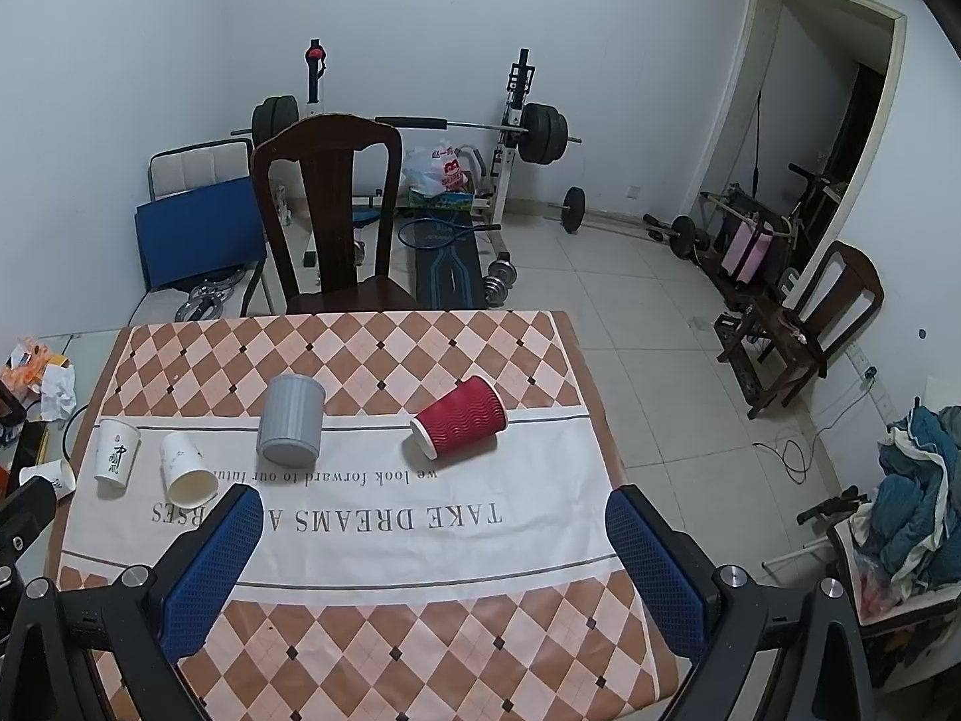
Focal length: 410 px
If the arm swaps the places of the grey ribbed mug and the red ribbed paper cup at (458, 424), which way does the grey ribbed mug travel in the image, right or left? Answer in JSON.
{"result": "right"}
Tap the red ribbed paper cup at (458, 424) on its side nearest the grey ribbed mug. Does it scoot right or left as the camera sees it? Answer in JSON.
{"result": "right"}
